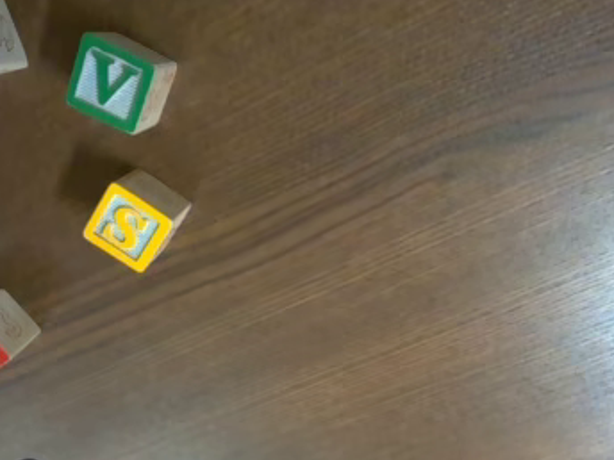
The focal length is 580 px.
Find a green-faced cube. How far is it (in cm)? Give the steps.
Location: (122, 73)
Opposite edges: (100, 120), (138, 45)
Size in the image = √((138 − 100)² + (120 − 45)²) = 84 px
Real size ≈ 3.3 cm
Distance from the camera = focal length × real size ÷ size in the image = 580 × 3.3 ÷ 84 = 22.8 cm
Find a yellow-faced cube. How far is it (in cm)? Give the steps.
Location: (141, 209)
Opposite edges: (111, 255), (160, 183)
Size in the image = √((160 − 111)² + (255 − 183)²) = 87 px
Real size ≈ 4.0 cm
Distance from the camera = focal length × real size ÷ size in the image = 580 × 4.0 ÷ 87 = 26.7 cm
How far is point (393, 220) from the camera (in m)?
0.28
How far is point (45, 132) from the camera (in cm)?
26.6
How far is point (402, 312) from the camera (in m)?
0.30
